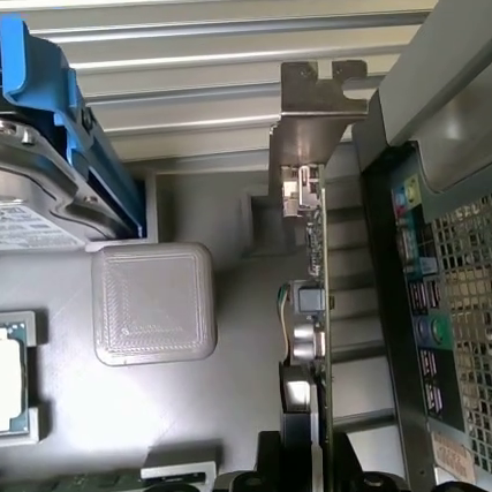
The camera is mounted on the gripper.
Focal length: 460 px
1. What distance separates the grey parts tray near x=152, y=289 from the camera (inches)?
4.3 in.
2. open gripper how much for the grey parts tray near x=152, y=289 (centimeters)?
2.9 cm.
